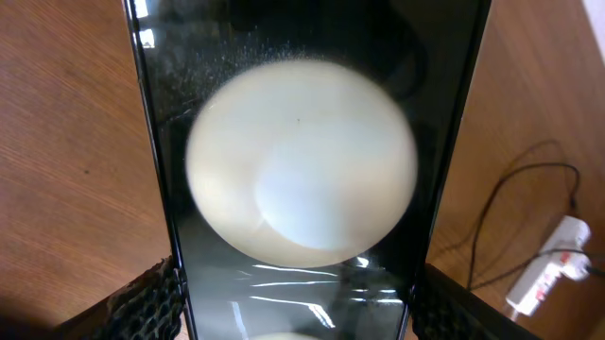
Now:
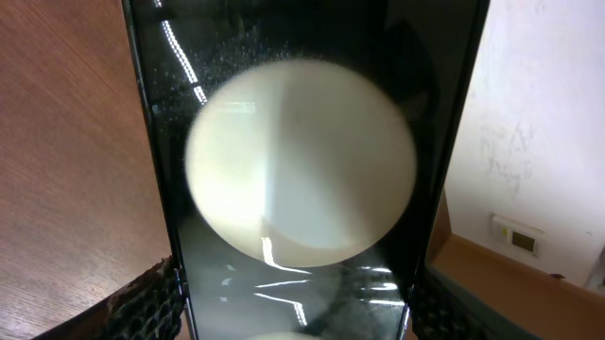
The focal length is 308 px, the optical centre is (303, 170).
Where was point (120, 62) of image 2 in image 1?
hidden
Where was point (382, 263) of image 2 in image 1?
moved
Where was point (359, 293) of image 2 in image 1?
moved
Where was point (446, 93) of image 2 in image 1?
on the gripper
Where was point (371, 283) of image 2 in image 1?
moved
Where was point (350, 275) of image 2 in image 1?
moved
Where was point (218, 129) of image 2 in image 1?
moved
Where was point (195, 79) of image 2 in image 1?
moved
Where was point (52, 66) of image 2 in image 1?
hidden
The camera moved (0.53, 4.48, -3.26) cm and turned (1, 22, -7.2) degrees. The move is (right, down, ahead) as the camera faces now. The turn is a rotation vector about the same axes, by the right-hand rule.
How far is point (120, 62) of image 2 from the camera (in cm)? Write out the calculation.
Match in image 1: hidden, so can't triangulate
Estimated depth ≈ 29.5 cm
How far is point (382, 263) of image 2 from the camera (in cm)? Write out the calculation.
Match in image 1: it moved, so can't triangulate
Estimated depth ≈ 9.0 cm
